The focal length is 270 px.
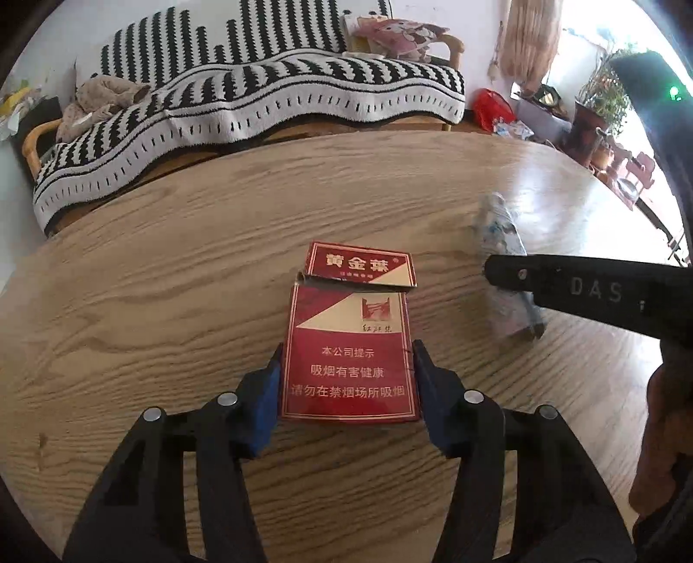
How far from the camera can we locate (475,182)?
24.6cm

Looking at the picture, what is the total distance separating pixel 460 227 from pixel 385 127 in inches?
30.35

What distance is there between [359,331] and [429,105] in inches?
38.37

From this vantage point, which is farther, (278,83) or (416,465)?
(278,83)

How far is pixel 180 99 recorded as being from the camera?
492 mm

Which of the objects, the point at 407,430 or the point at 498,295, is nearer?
the point at 407,430

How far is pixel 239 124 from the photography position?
1.932ft

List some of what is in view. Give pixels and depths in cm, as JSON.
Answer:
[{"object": "red cigarette pack", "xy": [348, 346], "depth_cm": 11.0}, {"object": "black-and-white striped blanket", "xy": [259, 95], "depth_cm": 56.8}, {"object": "wrapper", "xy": [497, 233], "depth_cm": 16.4}, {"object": "red bag", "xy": [491, 108], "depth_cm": 155.1}, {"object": "wooden table", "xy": [172, 282], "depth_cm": 15.5}]

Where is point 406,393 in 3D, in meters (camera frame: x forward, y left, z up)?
(0.098, -0.023, -0.044)

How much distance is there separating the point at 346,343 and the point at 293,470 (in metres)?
0.064

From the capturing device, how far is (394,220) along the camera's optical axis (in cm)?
19.7

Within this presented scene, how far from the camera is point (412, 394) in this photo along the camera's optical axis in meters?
0.098

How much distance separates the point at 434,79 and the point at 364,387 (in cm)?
101.9

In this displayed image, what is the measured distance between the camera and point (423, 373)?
9.5 centimetres

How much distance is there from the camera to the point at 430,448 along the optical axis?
10.3 centimetres

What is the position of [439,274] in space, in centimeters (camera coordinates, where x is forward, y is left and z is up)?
(16.6, -6.0, 0.5)

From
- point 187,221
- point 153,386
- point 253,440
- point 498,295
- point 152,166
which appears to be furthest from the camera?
point 152,166

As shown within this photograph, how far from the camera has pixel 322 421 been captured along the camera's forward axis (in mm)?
91
